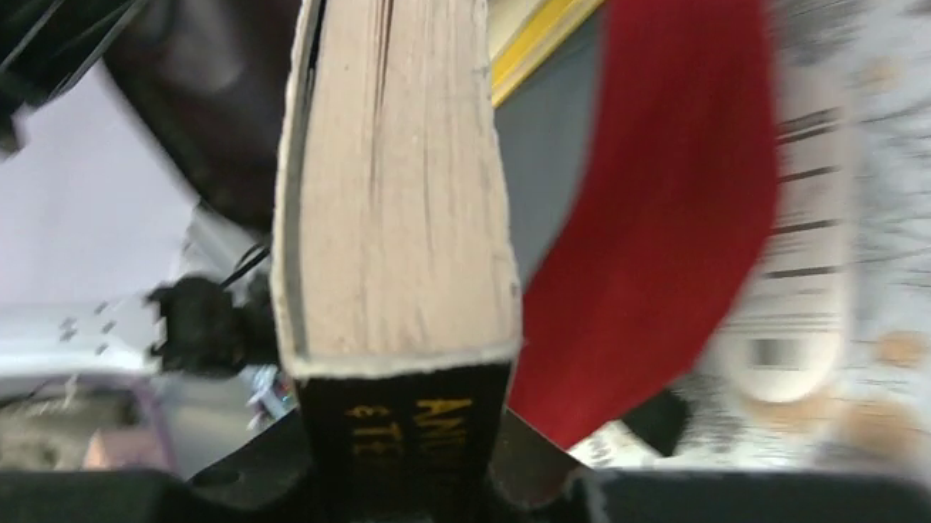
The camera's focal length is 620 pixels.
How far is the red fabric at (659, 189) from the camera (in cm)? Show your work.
True span ~ 8.4 cm
Edges: (586, 171), (773, 219)
Span in the image = sqrt((773 - 586)**2 + (219 - 171)**2) = 193 px
Depth = focal length * true span / span in the image = 620 * 8.4 / 193 = 27.0 cm
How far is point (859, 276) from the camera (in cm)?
29.2
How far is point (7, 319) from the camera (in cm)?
47.9
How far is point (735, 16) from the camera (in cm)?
26.6
